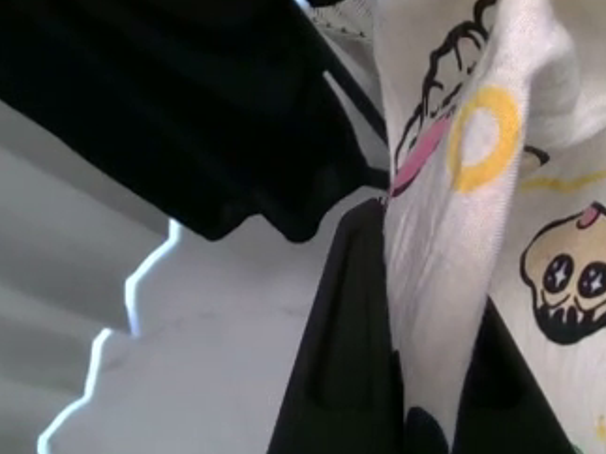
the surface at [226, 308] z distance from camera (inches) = 54.3
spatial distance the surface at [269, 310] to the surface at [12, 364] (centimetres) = 55.9
